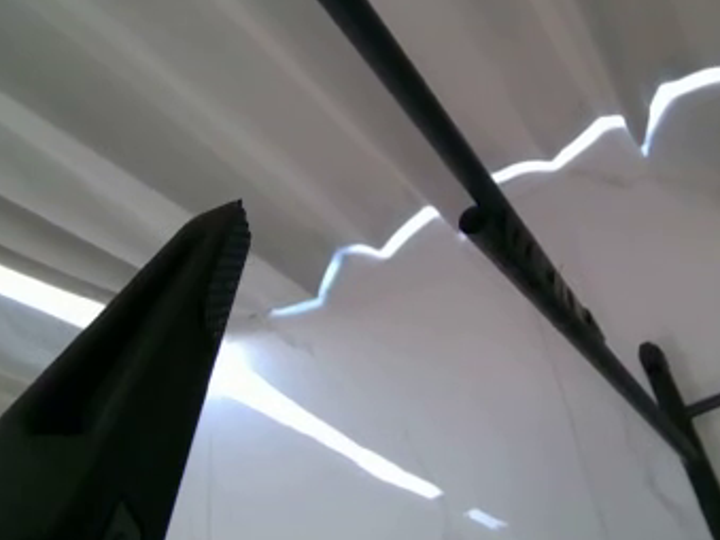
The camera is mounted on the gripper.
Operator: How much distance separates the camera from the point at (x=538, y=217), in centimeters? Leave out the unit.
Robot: 136.6
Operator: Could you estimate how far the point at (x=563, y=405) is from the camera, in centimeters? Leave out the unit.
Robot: 117.0
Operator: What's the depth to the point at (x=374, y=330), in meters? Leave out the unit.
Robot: 1.479
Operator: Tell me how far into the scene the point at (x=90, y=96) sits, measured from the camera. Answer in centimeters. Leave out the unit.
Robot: 117.4
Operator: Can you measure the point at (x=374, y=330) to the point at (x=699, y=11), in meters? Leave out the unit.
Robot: 0.883
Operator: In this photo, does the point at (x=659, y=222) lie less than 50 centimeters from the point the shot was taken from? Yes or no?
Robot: no
